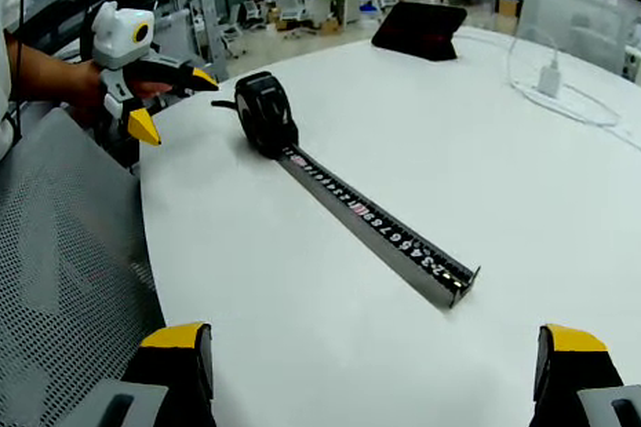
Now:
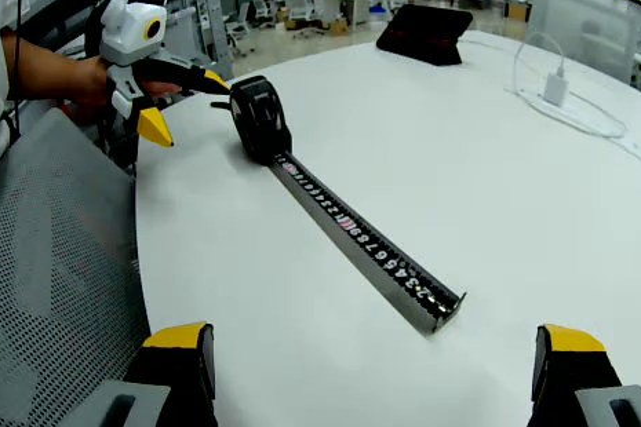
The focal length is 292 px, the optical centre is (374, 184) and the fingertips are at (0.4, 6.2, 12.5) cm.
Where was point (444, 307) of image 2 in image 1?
[460, 283]
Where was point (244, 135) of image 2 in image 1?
[251, 130]
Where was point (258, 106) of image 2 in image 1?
[265, 101]
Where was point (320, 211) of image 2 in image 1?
[332, 199]
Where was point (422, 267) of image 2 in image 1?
[436, 246]
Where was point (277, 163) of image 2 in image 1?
[285, 155]
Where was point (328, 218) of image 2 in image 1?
[341, 205]
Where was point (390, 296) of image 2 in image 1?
[407, 276]
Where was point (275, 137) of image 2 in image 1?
[281, 130]
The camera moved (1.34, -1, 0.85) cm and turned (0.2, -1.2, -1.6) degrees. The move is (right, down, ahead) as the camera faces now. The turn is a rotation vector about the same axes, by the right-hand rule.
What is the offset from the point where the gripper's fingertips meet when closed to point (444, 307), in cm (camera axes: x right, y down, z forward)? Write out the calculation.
In image 1: (460, 283)
Lens distortion: small
With the camera's turn undone = (460, 283) rotated by (-0.2, 1.2, 1.6) degrees = (464, 287)
Shift in x = 464 − 444 = 20 px
Pixels from centre = 464 − 374 = 90 px
Depth = (focal length × move right − pixels from centre × move ahead) / shift = (292 × 1.34 − 90 × 0.85) / 20 = (391.28 − 76.5) / 20 = 314.78 / 20 = 15.7 cm
Right of the camera ≈ 4.1 cm
Down from the camera ≈ 7.2 cm
From the fingertips = (right, down, depth) − fingertips = (4.1, 7.2, 15.7) − (0.4, 6.2, 12.5) = (3.7, 1.0, 3.2) cm
Between the fingers? no
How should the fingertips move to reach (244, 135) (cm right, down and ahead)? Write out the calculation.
In image 1: (251, 130)
Lens distortion: small
With the camera's turn undone = (251, 130) rotated by (-0.2, 1.2, 1.6) degrees = (260, 128)
Shift in x = 260 − 244 = 16 px
Pixels from centre = 260 − 374 = -114 px
Depth = (focal length × move right − pixels from centre × move ahead) / shift = (292 × 1.34 − (-114) × 0.85) / 16 = (391.28 − (-96.9)) / 16 = 488.18 / 16 = 30.5 cm
Right of the camera ≈ -14.7 cm
Down from the camera ≈ -5.5 cm
From the fingertips = (right, down, depth) − fingertips = (-14.7, -5.5, 30.5) − (0.4, 6.2, 12.5) = (-15.1, -11.7, 18.0) cm
Between the fingers? no
